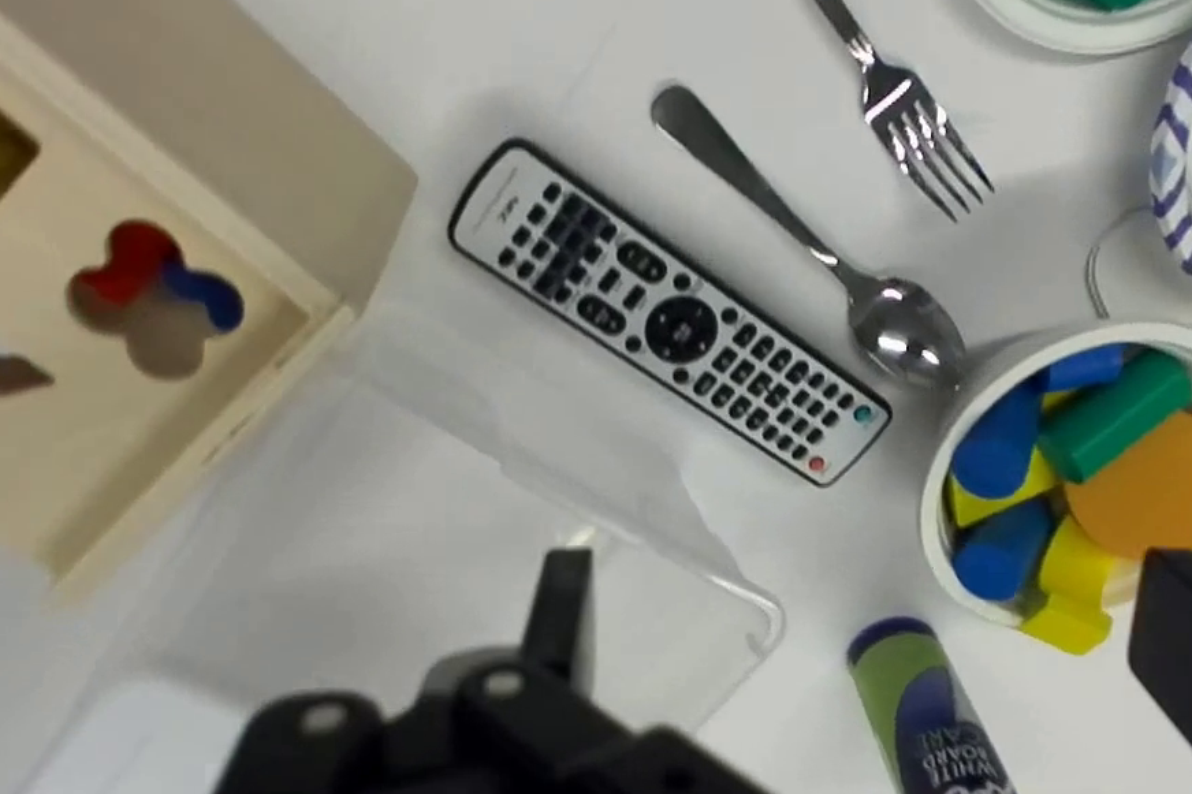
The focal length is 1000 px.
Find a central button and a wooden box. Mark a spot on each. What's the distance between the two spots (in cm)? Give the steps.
Central button: at (680, 323), depth: about 41.8 cm
Wooden box: at (29, 111), depth: about 23.7 cm
Gap in the image plane: about 15.7 cm
Depth gap = 41.8 - 23.7 = 18.1 cm
Straight-line distance = sqrt(gap in the image plane^2 + depth gap^2) = sqrt(15.7^2 + 18.1^2) = 24.0 cm
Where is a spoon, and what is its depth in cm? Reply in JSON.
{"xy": [898, 320], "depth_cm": 43.7}
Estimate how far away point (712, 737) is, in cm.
56.4
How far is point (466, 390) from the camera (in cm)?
40.8
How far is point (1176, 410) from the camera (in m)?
0.436
